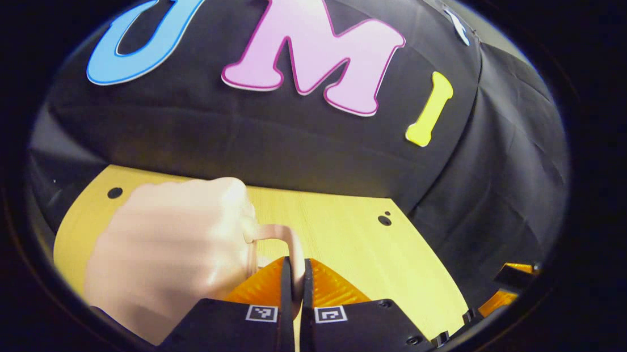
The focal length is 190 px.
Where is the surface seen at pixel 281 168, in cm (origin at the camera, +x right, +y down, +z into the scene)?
(-7.9, -2.1, 44.1)

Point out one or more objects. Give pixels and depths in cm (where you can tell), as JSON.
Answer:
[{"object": "suitcase", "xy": [174, 247]}, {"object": "wooden table", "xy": [344, 236], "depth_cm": 43.5}]

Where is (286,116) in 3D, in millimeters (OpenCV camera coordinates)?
(-53, -136, 343)

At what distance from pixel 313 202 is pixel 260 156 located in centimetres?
21.2

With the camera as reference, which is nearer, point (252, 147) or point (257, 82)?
point (257, 82)

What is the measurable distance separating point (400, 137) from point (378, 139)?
0.072 metres

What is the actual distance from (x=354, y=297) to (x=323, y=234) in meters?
0.347

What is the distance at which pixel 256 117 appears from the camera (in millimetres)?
329

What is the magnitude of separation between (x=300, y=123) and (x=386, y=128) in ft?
0.709

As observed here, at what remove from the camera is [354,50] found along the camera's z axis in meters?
0.262

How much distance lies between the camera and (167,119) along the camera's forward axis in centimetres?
26.7

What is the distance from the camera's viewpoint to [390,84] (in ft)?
1.076

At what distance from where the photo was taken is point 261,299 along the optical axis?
0.077m

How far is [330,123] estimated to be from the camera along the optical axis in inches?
14.83

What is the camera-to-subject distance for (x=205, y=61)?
213 millimetres

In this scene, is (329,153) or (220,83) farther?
(329,153)

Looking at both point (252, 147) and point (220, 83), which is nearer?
point (220, 83)

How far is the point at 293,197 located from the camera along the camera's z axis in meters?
0.497
